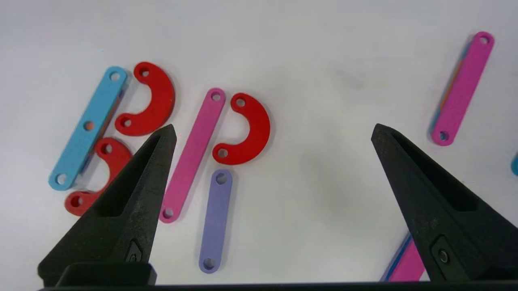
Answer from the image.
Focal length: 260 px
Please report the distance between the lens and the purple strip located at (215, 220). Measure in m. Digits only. 0.224
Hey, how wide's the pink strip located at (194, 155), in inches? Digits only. 0.7
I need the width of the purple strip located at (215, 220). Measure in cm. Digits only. 1.9
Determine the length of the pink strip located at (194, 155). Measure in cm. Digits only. 12.9
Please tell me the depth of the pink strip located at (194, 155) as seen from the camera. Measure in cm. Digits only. 23.4
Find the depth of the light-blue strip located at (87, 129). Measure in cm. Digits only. 23.2
